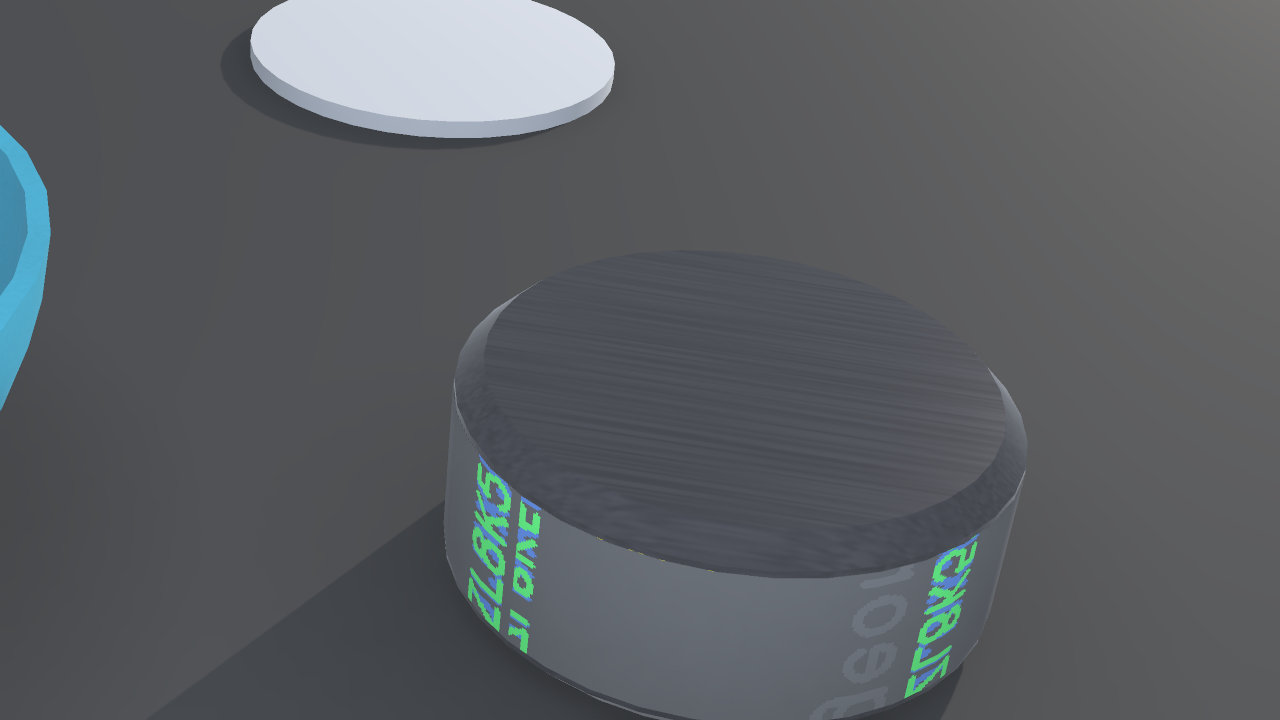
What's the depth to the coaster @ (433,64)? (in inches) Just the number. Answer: 18
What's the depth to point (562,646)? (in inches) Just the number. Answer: 10
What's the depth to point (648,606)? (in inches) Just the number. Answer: 10
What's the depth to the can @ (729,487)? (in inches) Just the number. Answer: 10
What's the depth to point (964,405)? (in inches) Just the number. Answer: 11
